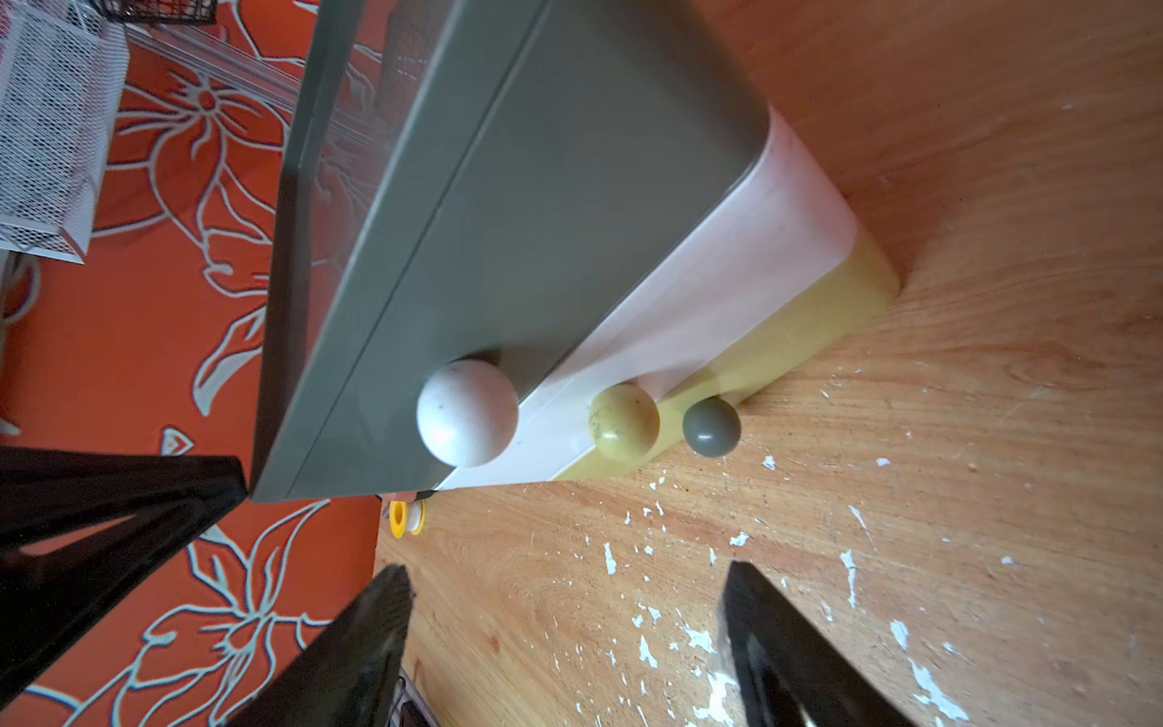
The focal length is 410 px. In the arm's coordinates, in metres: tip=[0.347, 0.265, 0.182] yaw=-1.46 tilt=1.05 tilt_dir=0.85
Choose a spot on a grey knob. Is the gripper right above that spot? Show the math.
Grey knob: pixel (712, 428)
Where the gripper would land: (830, 523)
Offset right in the picture: about -0.032 m
Offset up in the picture: about 0.043 m
Picture right, in the arm's axes = (cos(yaw), sin(yaw)) = (cos(-1.46), sin(-1.46)) = (0.111, -0.994)
Picture up, in the arm's axes = (-sin(yaw), cos(yaw)) = (0.994, 0.111)
Move = offset right * picture right + offset up * picture up = -0.032 * (0.111, -0.994) + 0.043 * (0.994, 0.111) = (0.039, 0.037) m
Target = tip + move = (0.347, 0.265) + (0.039, 0.037) = (0.386, 0.302) m
Length of the move = sqrt(0.039^2 + 0.037^2) = 0.054 m
Lined up (within 0.02 m)? 0.054 >= 0.02, so no
